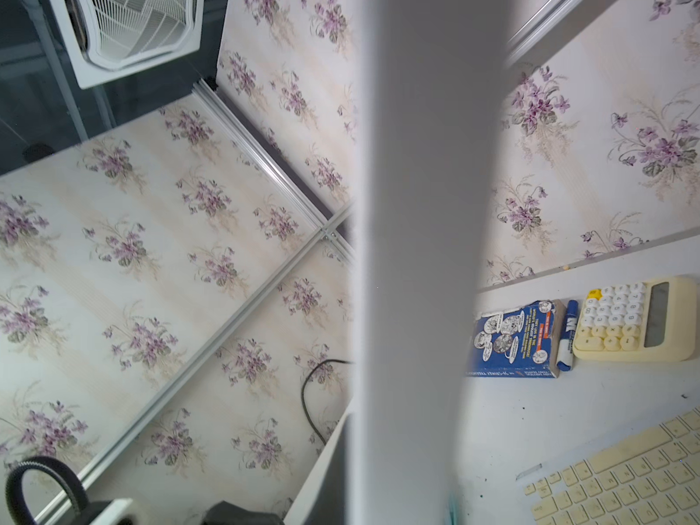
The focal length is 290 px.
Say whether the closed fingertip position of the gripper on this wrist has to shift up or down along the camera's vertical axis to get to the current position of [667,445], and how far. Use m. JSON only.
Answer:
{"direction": "down", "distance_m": 0.124}

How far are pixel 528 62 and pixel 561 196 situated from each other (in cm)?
24.0

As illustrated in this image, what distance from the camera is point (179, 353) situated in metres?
0.730

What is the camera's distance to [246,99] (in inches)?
36.57

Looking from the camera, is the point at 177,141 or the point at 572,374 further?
the point at 177,141

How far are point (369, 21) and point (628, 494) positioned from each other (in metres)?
0.444

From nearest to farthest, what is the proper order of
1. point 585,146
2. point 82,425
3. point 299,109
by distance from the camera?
1. point 585,146
2. point 82,425
3. point 299,109

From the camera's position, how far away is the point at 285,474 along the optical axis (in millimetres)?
776

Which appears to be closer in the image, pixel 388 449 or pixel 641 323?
pixel 388 449

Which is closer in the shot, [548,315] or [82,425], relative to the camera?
[548,315]

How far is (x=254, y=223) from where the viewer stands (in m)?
0.924

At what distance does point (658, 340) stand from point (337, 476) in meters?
0.468

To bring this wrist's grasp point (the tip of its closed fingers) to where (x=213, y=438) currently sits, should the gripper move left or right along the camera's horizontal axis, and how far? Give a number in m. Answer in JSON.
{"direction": "left", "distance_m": 0.329}

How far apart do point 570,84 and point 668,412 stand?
0.459 meters

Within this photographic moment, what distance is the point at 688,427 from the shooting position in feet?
0.928

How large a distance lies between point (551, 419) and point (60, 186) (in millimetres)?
1059

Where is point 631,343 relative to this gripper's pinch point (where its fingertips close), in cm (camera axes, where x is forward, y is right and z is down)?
(26.4, 35.5, 4.6)

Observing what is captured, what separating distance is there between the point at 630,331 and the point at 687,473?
0.508 ft

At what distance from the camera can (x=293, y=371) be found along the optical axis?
0.856 meters

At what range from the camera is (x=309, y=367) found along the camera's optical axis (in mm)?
883

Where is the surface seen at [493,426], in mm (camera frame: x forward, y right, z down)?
(450, 225, 238)

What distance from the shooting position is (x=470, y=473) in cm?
42.7

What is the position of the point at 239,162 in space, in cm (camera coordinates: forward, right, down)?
(95.4, -34.9, -29.8)

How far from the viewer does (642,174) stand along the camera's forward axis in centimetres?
47.1

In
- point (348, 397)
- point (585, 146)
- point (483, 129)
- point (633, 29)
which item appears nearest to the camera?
point (483, 129)

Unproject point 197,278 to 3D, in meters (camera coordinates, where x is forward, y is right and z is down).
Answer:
(0.802, -0.402, 0.039)

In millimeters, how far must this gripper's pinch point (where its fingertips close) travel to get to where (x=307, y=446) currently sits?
850
